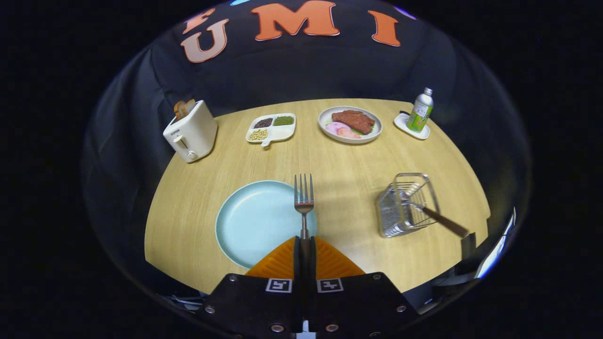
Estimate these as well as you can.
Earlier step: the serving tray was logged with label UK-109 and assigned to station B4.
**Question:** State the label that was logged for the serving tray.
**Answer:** The serving tray was logged with label UK-109.

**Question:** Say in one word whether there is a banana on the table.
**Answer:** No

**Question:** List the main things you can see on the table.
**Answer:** There is a toaster, a divided dish of food, a plate of meat, a bottle on a small white dish, a light blue plate and a wire rack holding a utensil.

**Question:** Of the pale blue plate at pixel (x=254, y=221) and the white toaster at pixel (x=191, y=133), which sits deeper in the scene?
**Answer:** white toaster

**Question:** what depth is the bottle at pixel (x=420, y=111) at
I need it in cm. Number only.
**Answer:** 33.2

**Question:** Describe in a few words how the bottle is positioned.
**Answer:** Standing upright

